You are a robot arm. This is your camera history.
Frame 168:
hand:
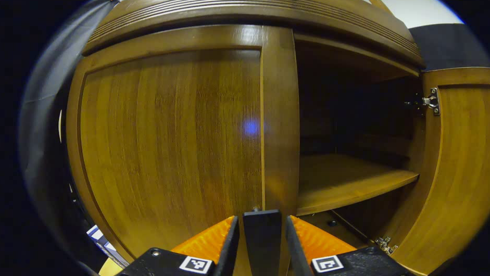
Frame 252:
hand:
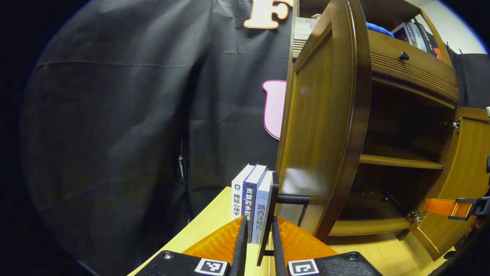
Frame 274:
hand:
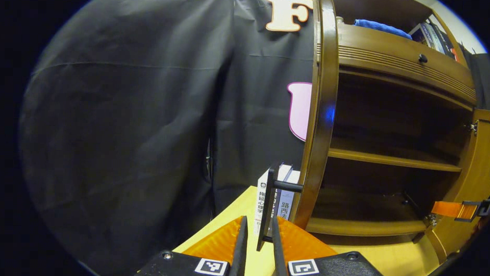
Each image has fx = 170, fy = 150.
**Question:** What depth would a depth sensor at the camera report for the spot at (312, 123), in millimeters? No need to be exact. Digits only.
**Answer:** 348

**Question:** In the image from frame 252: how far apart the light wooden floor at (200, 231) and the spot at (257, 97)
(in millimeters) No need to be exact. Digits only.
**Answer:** 655

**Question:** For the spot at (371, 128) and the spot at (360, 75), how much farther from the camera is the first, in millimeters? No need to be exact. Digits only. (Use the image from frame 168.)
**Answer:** 54

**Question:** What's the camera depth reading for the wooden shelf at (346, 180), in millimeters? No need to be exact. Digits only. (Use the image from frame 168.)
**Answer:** 210

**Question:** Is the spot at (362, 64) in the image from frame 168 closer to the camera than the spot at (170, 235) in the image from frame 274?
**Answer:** yes

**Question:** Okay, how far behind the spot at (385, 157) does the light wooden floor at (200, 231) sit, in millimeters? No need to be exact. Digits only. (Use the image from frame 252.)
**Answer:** 143

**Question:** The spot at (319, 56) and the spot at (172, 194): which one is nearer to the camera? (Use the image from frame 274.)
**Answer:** spot at (319, 56)

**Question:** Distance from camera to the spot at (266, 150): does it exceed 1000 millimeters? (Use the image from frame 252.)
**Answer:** no

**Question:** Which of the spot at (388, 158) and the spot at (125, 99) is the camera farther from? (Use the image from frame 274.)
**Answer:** spot at (125, 99)

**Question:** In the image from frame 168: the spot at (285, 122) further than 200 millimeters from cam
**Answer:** no

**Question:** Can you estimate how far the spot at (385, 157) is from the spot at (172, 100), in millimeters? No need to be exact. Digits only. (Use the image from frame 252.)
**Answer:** 683

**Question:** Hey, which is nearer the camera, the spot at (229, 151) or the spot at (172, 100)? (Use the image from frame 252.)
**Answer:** spot at (172, 100)

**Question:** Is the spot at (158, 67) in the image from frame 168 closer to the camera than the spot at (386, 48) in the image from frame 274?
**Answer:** yes

